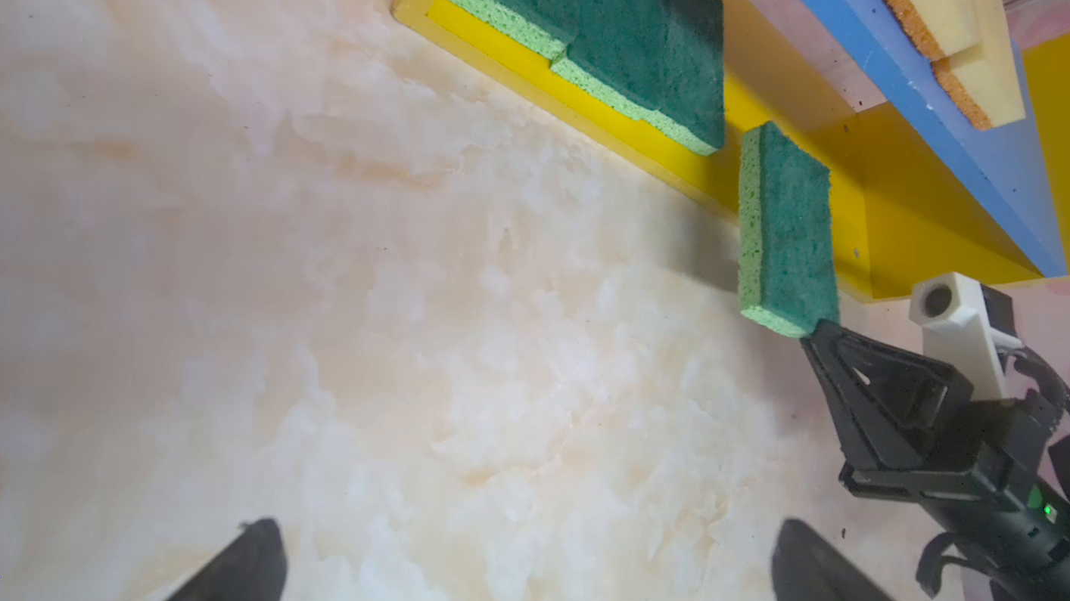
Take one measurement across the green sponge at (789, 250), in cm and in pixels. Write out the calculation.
Actual size ≈ 11.8 cm
Edges: (789, 140), (789, 336)
Apparent size = 336 − 140 = 196 px
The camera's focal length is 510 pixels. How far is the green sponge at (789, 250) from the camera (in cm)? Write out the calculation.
Distance = focal length × actual size / apparent size = 510 × 11.8 / 196 = 30.7 cm
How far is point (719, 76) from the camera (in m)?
0.356
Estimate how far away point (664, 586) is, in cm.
28.3
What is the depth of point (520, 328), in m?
0.256
